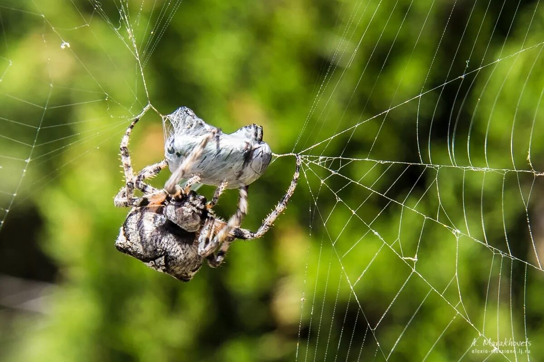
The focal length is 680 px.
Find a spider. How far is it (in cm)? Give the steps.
Pixel: (182, 217)
Endpoints: (115, 204), (272, 223)
Size in the image = sqrt((272 - 115)^2 + (223 - 204)^2) = 158 px
Actual size ≈ 2.2 cm
Depth = focal length * actual size / size in the image = 680 * 2.2 / 158 = 9.5 cm
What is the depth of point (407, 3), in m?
0.11
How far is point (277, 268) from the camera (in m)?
0.12
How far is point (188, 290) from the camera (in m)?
0.12
